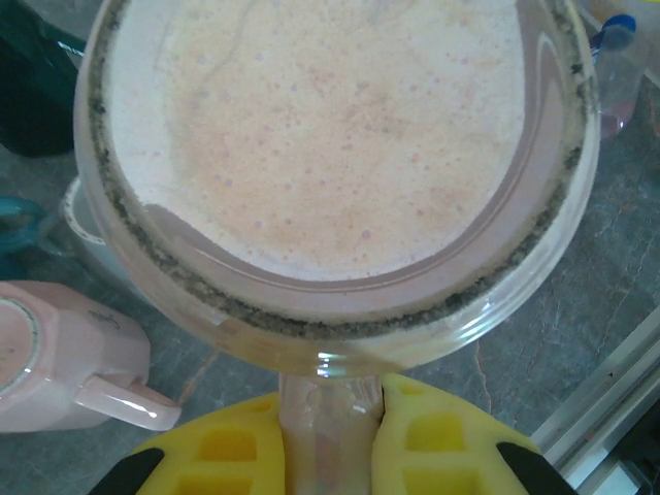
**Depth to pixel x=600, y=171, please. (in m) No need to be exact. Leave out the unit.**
0.40

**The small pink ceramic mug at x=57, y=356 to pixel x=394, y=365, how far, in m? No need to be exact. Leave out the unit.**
0.19

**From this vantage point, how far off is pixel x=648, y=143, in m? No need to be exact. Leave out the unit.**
0.42

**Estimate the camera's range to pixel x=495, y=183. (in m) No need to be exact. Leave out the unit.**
0.05

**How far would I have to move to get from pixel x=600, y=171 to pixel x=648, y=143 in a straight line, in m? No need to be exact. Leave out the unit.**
0.07

